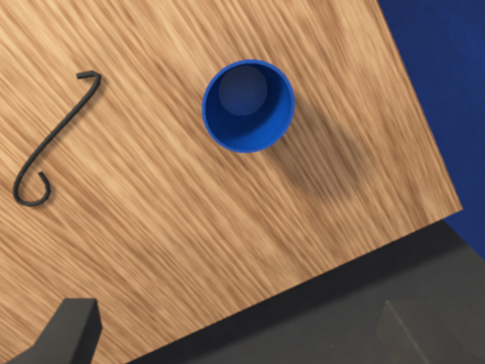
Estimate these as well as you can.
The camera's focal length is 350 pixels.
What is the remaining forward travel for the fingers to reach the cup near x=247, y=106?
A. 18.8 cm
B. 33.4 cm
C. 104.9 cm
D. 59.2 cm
B. 33.4 cm
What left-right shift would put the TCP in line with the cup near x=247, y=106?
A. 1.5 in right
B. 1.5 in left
A. 1.5 in right
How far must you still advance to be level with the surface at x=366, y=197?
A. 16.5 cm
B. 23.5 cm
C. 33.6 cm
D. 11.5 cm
C. 33.6 cm
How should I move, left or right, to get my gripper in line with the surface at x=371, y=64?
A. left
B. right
B. right
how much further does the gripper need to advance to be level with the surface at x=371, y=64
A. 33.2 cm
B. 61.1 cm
A. 33.2 cm
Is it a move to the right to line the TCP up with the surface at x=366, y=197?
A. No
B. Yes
B. Yes
